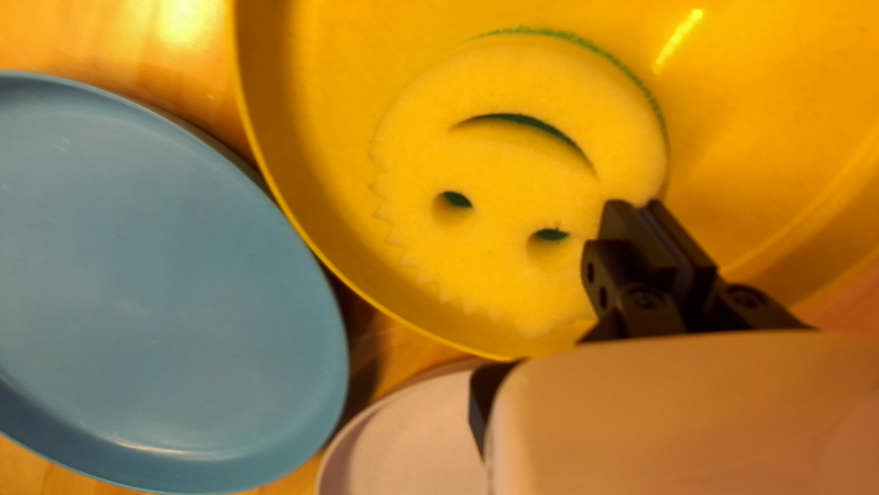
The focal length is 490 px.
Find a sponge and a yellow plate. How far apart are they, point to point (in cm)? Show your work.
Sponge: pixel (513, 164), depth ≈ 15.3 cm
Yellow plate: pixel (787, 118), depth ≈ 17.9 cm
Difference across the image ≈ 10.7 cm
Depth difference = 17.9 − 15.3 = 2.6 cm
Distance = √(difference across the image² + depth difference²) = √(10.7² + 2.6²) = 11.0 cm
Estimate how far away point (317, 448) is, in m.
0.264
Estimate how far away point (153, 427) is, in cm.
30.4
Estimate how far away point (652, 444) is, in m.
0.063
